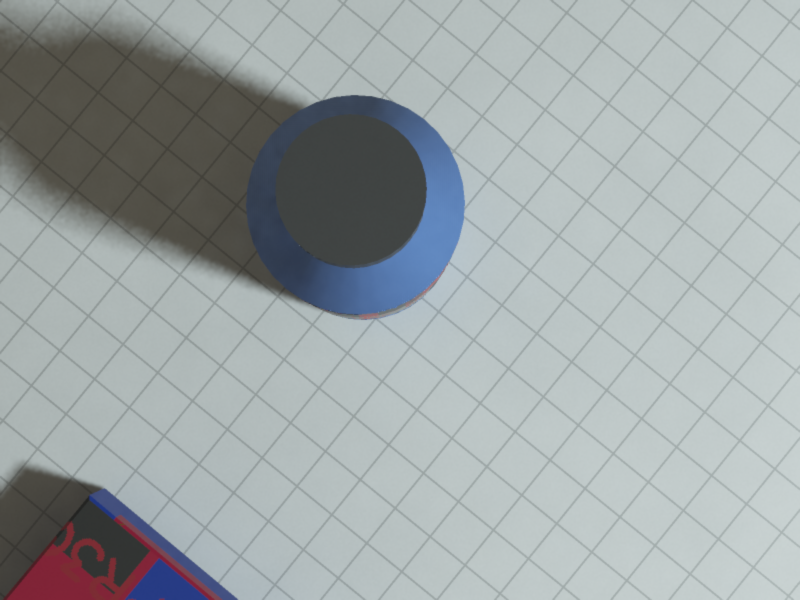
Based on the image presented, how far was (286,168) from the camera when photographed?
1.252 feet

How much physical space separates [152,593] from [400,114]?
0.14 meters

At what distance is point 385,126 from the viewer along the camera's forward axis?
0.38 meters

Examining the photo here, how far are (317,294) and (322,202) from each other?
1.42 inches

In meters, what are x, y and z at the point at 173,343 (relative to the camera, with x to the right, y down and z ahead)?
(-0.059, 0.011, 0.501)

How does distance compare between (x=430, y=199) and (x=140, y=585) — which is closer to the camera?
(x=430, y=199)

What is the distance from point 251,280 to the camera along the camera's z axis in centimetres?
50.2

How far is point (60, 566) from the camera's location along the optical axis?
0.47 meters

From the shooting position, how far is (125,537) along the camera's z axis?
18.67 inches

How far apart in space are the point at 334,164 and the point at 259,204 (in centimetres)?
3.4

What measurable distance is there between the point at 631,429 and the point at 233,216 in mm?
117

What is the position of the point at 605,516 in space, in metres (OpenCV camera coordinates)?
(0.053, 0.056, 0.500)

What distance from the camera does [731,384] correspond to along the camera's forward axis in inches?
19.73

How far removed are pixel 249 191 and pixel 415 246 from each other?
0.04m

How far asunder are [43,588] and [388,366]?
104 mm

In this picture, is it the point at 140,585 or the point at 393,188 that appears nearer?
the point at 393,188

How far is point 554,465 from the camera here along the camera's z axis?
0.50 m

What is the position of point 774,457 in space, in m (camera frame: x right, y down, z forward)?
(0.097, 0.041, 0.501)

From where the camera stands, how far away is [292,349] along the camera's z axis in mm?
501

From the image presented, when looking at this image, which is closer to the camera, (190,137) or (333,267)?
(333,267)

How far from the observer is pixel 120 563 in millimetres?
474
